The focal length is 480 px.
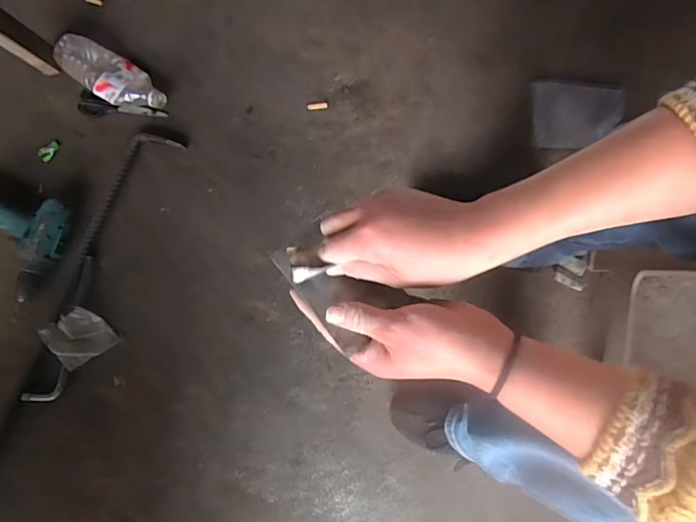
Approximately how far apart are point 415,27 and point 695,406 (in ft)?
2.640

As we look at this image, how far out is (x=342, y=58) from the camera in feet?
2.927

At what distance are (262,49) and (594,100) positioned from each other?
62.9 cm

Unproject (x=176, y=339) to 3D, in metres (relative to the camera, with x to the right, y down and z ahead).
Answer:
(-0.283, 0.129, 0.789)

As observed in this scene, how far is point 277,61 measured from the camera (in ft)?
2.919

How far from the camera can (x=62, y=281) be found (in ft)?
2.624

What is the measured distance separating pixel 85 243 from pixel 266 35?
49.8cm

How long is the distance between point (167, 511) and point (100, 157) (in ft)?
2.004

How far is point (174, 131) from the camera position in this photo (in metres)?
0.866

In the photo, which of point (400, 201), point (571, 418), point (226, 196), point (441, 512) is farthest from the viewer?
point (226, 196)

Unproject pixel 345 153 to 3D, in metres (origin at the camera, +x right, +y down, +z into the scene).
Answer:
(-0.004, -0.197, 0.876)

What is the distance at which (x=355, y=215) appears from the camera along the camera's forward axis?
1.148ft

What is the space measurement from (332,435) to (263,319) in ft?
0.731

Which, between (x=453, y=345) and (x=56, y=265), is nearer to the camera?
(x=453, y=345)

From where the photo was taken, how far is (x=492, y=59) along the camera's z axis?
0.890 m

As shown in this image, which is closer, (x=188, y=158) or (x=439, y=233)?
(x=439, y=233)

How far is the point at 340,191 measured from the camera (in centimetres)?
87.2

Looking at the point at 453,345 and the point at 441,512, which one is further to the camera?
the point at 441,512

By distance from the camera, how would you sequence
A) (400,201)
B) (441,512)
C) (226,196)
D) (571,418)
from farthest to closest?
(226,196) > (441,512) > (400,201) > (571,418)

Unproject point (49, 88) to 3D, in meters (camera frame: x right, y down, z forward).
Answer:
(-0.533, -0.307, 0.854)

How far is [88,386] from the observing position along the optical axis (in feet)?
2.595

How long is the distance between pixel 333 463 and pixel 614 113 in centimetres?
81.1

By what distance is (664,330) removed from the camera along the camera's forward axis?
82.0cm
